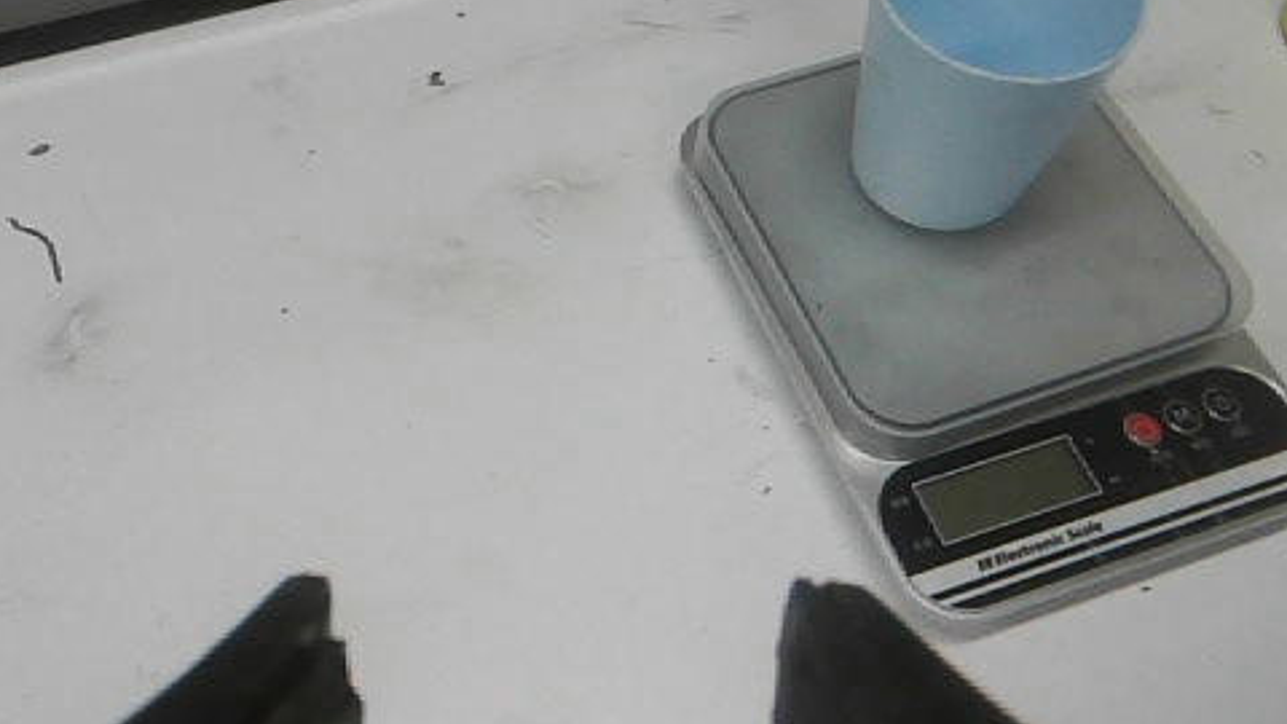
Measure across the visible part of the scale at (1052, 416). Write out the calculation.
Physical size ≈ 14.7 cm
Edge pixels: (808, 407), (1193, 212)
Size in the image = sqrt((1193 - 808)^2 + (407 - 212)^2) = 432 px
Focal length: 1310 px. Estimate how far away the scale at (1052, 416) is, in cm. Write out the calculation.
Depth = focal length * physical size / size in the image = 1310 * 14.7 / 432 = 44.6 cm
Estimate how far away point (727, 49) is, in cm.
51.9
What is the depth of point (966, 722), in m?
0.09
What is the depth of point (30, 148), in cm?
48.3
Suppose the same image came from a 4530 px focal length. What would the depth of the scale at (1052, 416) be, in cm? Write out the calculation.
Depth = focal length * physical size / size in the image = 4530 * 14.7 / 432 = 154.1 cm
